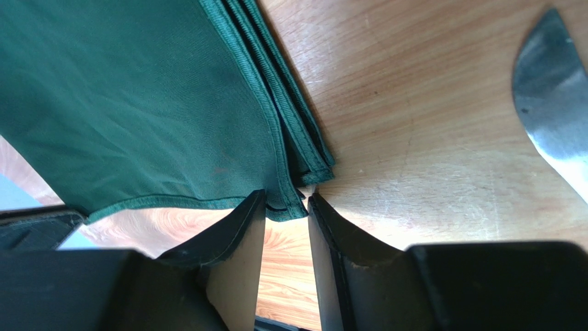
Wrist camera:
Is the knife @ (550,79) at a distance of less than 6 cm from the tips of the gripper fingers? Return a boolean.
False
How far does the arm still need to advance before the fingertips are even with the cloth @ (156,115) in centimetres? A rough figure will do.
4 cm
Left or right of the claw is the cloth @ (156,115)?
Left
